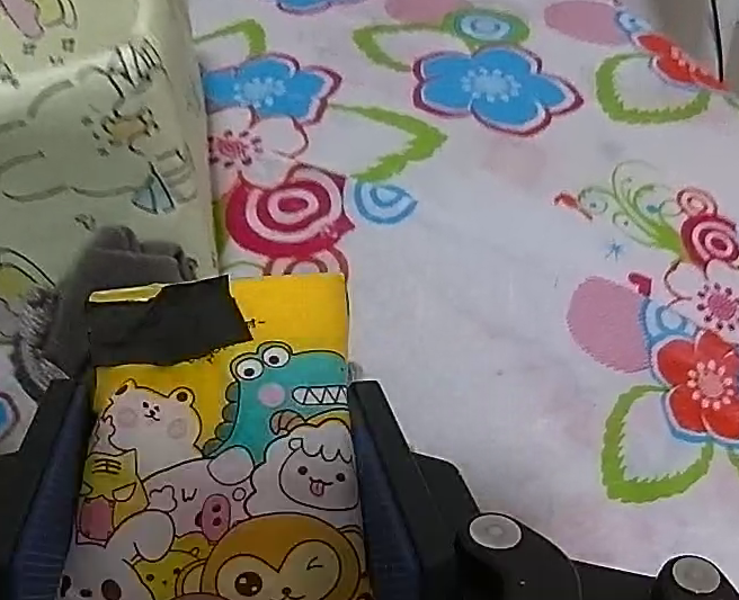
Input: Can you measure the yellow cartoon-animal tissue pack seen at (224, 466) to the spot at (657, 64)? Answer in a sentence.
Output: The straight-line distance between the yellow cartoon-animal tissue pack seen at (224, 466) and the spot at (657, 64) is 32.2 cm.
Input: Range to the spot at (562, 180)? Answer in a sentence.
Output: In this image, the depth of the spot at (562, 180) is roughly 26.9 cm.
Input: Would you say the yellow cartoon-animal tissue pack seen at (224, 466) is behind the spot at (493, 229), depth-wise, from the camera's view?
Output: No.
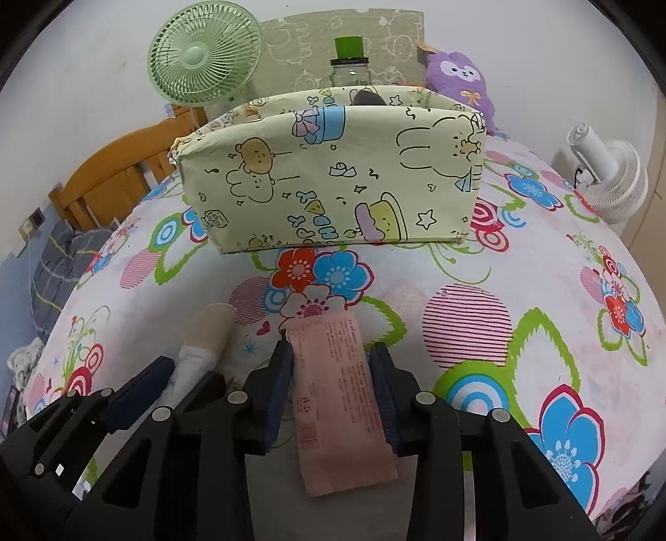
Input: Can you measure the flat pink printed packet seen at (339, 399) to the pale green cartoon-print fabric box seen at (333, 182)? Answer in a sentence.
Output: The straight-line distance between the flat pink printed packet seen at (339, 399) and the pale green cartoon-print fabric box seen at (333, 182) is 11.7 cm.
Input: Range to the flat pink printed packet seen at (339, 399)? Answer in a sentence.
Output: In this image, the depth of the flat pink printed packet seen at (339, 399) is roughly 10.6 cm.
Input: Would you say the pale green cartoon-print fabric box seen at (333, 182) is behind the spot at (381, 139), depth-wise, from the camera's view?
Output: Yes.
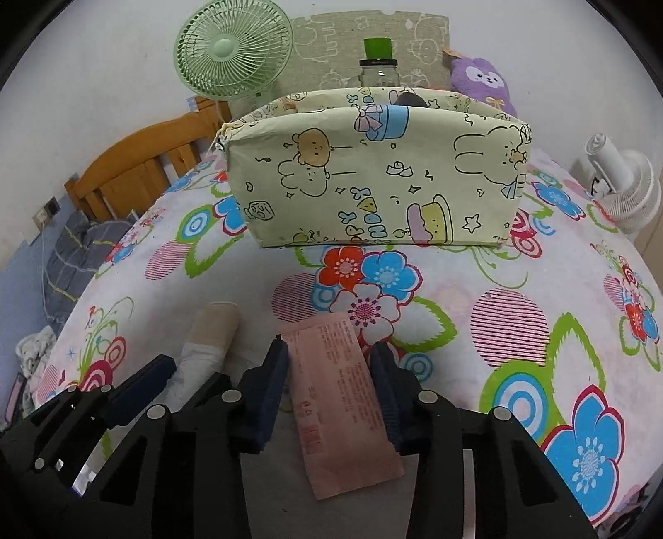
Input: Can you measure the flat pink printed packet seen at (344, 397) to the cream cartoon-print box seen at (373, 174)? Answer in a sentence.
Output: The straight-line distance between the flat pink printed packet seen at (344, 397) and the cream cartoon-print box seen at (373, 174) is 12.0 cm.
Input: Range to the flat pink printed packet seen at (344, 397)? Answer in a sentence.
Output: In this image, the depth of the flat pink printed packet seen at (344, 397) is roughly 10.7 cm.
Input: Would you say the spot at (190, 447) is behind the cream cartoon-print box seen at (373, 174), depth-wise, from the camera's view?
Output: No.
